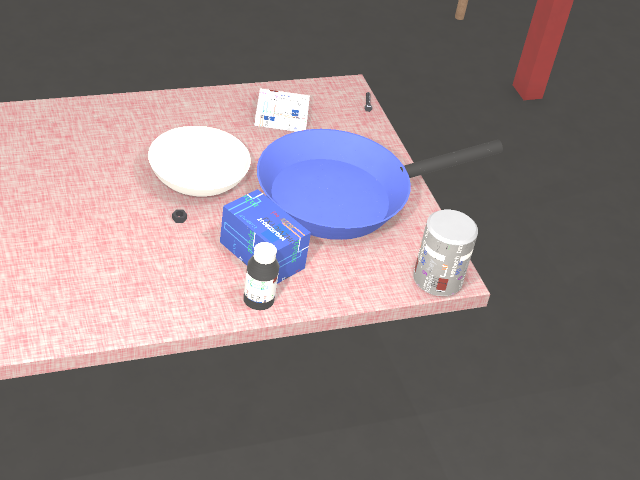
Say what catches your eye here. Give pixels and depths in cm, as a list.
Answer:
- bowl [199,160]: 182.0 cm
- box [282,110]: 191.2 cm

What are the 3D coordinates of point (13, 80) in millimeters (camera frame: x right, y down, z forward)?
(-789, -411, 2952)

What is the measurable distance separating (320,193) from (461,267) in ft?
0.930

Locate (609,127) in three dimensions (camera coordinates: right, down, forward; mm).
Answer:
(796, -309, 3153)

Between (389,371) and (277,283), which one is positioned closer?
(277,283)

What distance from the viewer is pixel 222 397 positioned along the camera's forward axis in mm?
2275

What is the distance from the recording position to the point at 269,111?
1.905 m

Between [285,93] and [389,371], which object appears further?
[389,371]

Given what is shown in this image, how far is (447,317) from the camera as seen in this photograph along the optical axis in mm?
2524

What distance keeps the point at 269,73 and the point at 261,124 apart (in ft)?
4.092

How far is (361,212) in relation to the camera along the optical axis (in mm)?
1779

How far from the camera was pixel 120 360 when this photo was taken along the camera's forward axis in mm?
1534

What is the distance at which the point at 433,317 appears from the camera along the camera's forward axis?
8.262 ft

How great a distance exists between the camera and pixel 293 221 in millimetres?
1638

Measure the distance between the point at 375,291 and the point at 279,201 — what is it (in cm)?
22.6

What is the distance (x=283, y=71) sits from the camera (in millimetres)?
3144

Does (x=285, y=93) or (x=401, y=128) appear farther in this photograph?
(x=401, y=128)

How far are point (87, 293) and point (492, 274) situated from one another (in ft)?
4.218
